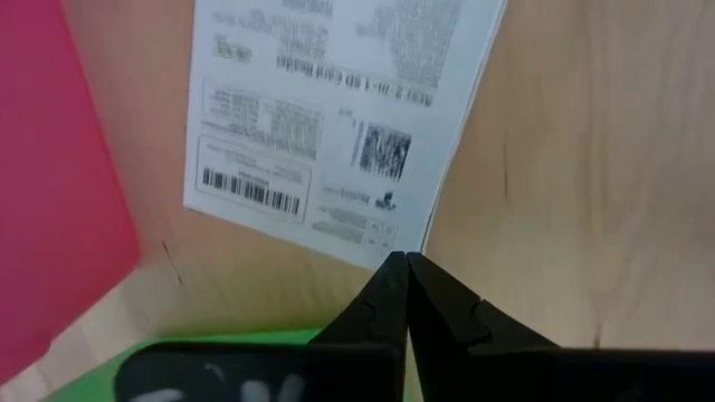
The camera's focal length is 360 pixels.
Operator: From where the camera is, is the point at (278, 277) the more distant one compared to the point at (602, 314)?
Robot: yes
Operator: Which is closer: the flat white printed packet near (334, 112), the point at (231, 310)?
Robot: the flat white printed packet near (334, 112)
Operator: is the point at (553, 310) closer than 20 centimetres to the camera
Robot: yes
Operator: Give the depth of the point at (245, 98) relative to the camera. Use cm. No need to be exact. Say it as you would aloud.
Robot: eleven centimetres
Operator: Please compute the straight-line distance between the point at (553, 310) and the flat white printed packet near (334, 112). Use cm. No need to be exact. Say it as you would aloud.
Robot: ten centimetres
Operator: what depth is the point at (76, 246) at
Use cm. No need to be exact. Say it as you would aloud.
Robot: thirteen centimetres
Operator: depth of the point at (545, 38)
Use cm. No need to be exact. Say it as you would aloud.
Robot: ten centimetres
